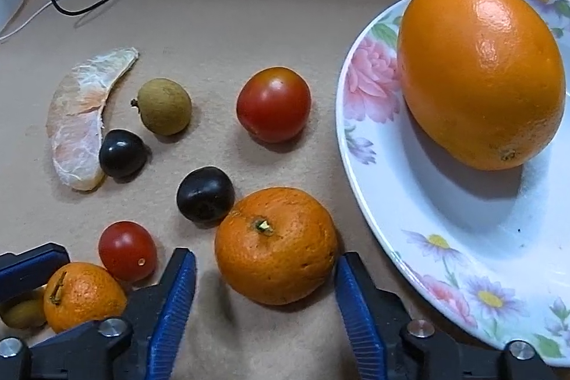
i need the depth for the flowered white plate around 10 centimeters
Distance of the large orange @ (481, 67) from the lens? around 9 centimeters
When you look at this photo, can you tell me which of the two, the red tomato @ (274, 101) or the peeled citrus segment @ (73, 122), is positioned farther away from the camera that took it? the peeled citrus segment
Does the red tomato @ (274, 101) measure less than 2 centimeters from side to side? nope
